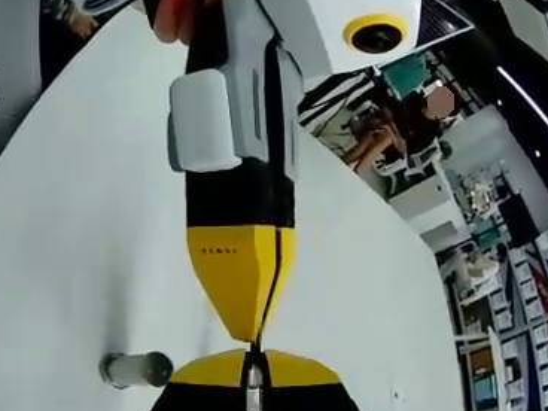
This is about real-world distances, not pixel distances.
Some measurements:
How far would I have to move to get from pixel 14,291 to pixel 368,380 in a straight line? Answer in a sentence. Measured in 3D, the distance from pixel 14,291 to pixel 368,380 is 43.7 centimetres.
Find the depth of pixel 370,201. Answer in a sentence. Relative to the camera, pixel 370,201 sits at a depth of 71.2 centimetres.
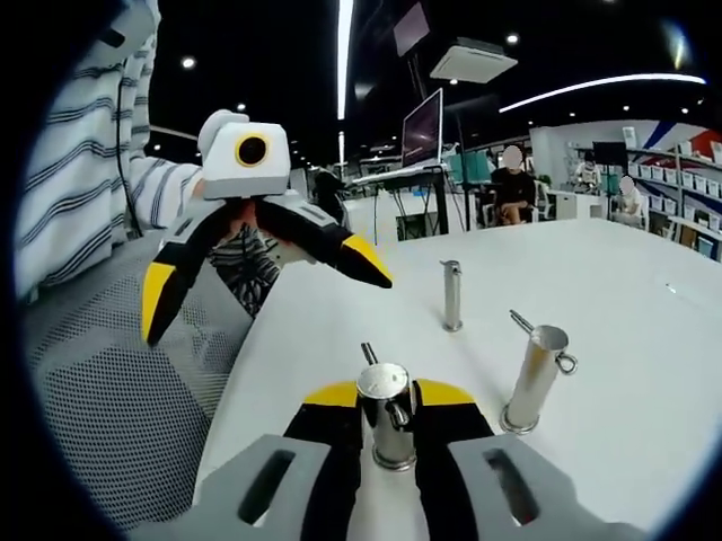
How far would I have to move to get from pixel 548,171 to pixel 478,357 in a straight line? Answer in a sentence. Measured in 3D, the distance from pixel 548,171 to pixel 478,357 is 612.0 centimetres.
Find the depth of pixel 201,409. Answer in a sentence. Relative to the camera, pixel 201,409 sits at a depth of 15.2 centimetres.
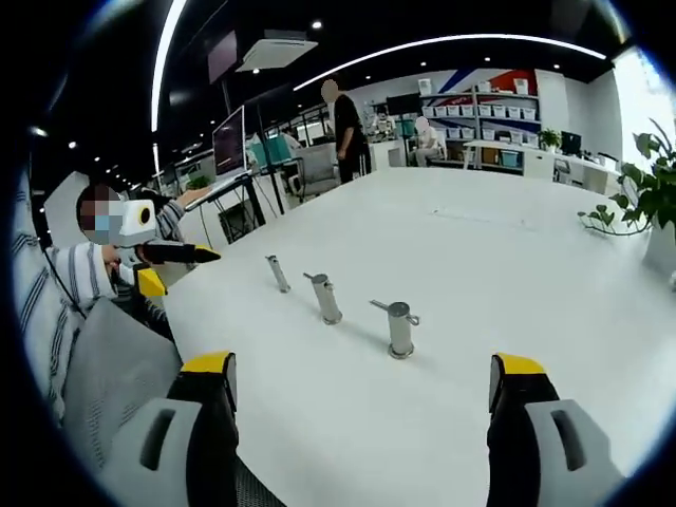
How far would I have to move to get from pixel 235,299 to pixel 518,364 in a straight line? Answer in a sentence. Measured in 3D, the distance from pixel 235,299 to pixel 518,364 is 40.6 centimetres.
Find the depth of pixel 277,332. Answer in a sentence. Relative to the camera, pixel 277,332 sits at a depth of 27.7 centimetres.
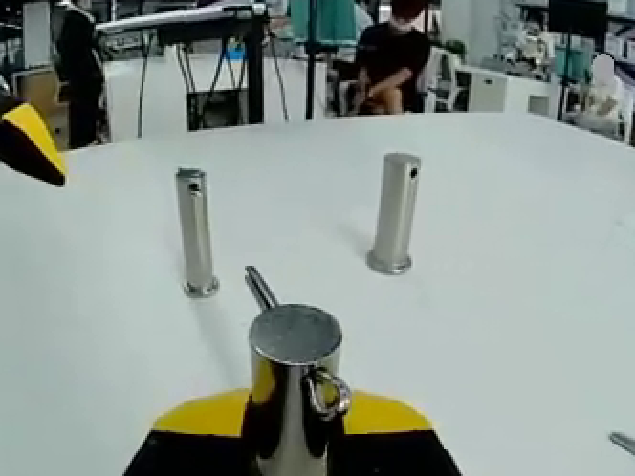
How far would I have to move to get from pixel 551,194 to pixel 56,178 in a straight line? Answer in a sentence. Measured in 3D, the distance from pixel 551,194 to pixel 56,178 is 42.2 centimetres.
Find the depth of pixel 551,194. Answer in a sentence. Relative to the camera, pixel 551,194 sits at a depth of 36.9 centimetres.
